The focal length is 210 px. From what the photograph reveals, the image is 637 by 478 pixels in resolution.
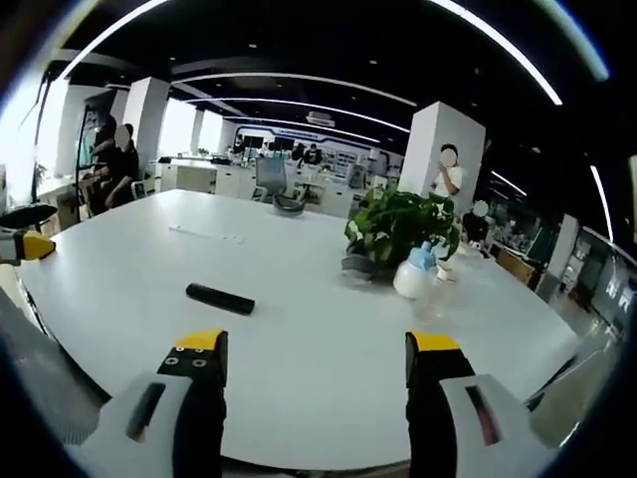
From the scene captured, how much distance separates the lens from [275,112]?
5.425 m

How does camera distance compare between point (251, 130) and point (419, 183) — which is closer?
point (419, 183)

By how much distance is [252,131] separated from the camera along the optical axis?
5.738 metres

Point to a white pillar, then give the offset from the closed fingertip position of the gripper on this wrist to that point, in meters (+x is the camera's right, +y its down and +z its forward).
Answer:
[434, 158], offset (1.615, -1.168, 2.308)

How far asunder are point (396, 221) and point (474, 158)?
2946 mm

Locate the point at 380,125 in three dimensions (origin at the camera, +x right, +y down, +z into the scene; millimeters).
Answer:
(1842, -3281, 5267)

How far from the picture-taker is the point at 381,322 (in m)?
0.426

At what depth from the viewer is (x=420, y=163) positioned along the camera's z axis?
8.919 feet

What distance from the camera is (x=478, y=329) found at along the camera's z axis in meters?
0.419

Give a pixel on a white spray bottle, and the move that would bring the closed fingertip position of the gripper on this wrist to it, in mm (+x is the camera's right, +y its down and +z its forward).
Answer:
[413, 274], offset (239, 36, 373)

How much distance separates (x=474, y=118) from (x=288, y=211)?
3.248 meters

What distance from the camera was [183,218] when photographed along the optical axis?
74.0 cm

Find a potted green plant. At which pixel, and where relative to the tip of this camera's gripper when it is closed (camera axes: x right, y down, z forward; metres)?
(395, 230), offset (0.200, -0.078, 0.411)

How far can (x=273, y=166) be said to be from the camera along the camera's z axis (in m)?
2.584

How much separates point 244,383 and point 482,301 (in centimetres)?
78.0

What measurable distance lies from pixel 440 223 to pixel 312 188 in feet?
8.808

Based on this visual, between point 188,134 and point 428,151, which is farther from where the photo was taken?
point 188,134

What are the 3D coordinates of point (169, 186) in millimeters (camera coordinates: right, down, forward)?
(-2473, -878, 2813)

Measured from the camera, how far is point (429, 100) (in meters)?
2.526

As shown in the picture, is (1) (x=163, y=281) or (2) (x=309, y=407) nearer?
(2) (x=309, y=407)
